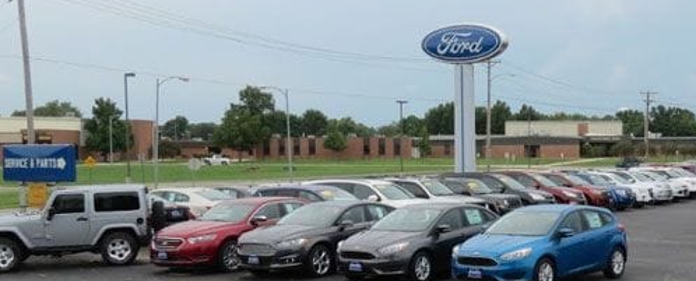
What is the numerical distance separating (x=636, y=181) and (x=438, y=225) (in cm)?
2484

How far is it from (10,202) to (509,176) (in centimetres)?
2700

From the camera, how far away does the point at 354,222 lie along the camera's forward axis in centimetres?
1743

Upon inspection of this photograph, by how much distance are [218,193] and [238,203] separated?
7.13 meters

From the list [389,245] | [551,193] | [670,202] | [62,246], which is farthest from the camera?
[670,202]

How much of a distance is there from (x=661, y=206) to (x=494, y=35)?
32.0 ft

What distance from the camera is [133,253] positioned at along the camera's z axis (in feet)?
65.3

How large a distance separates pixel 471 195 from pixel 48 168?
11.9m

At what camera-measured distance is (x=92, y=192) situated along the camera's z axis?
64.8 feet

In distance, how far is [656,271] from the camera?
16366mm

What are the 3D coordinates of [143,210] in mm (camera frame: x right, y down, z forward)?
(-4280, 1462, 20007)

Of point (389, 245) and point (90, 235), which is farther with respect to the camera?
point (90, 235)

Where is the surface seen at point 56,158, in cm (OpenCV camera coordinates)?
(-757, 47, 2494)

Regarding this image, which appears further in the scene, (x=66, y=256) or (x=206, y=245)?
(x=66, y=256)

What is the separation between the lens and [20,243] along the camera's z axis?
19.3 meters

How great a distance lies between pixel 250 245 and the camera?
1652 cm

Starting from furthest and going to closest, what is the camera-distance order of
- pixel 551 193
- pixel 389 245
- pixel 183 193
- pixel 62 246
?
pixel 551 193, pixel 183 193, pixel 62 246, pixel 389 245

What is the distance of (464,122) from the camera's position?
40612mm

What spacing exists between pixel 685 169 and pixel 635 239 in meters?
28.9

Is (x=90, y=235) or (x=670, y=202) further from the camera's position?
(x=670, y=202)

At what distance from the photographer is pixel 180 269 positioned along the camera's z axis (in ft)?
60.7

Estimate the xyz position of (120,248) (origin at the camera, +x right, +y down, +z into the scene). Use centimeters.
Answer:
(-470, 223, 1982)

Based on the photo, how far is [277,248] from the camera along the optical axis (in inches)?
638
